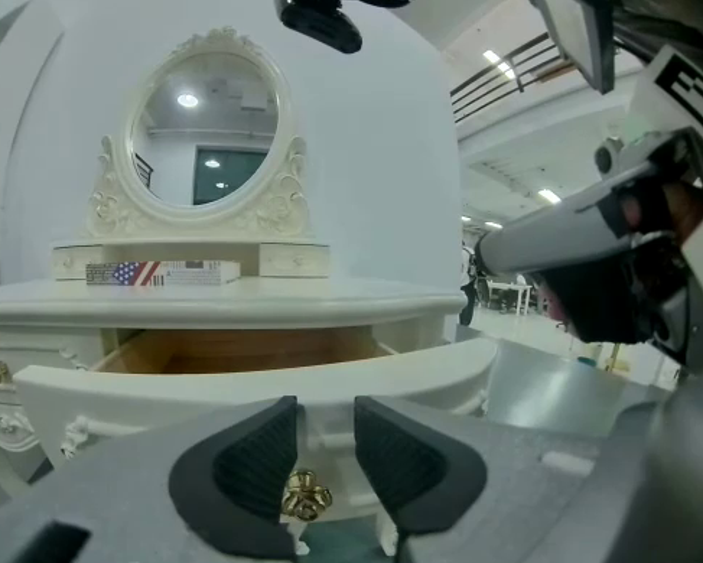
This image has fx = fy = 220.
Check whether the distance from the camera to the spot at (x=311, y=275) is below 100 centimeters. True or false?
true
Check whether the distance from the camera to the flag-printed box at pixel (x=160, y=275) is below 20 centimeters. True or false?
false
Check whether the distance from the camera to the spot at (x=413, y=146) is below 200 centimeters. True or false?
true
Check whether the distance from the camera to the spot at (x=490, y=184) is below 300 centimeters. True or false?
false
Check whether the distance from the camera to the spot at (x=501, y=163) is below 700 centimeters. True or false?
true
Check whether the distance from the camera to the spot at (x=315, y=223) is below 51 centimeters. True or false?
false
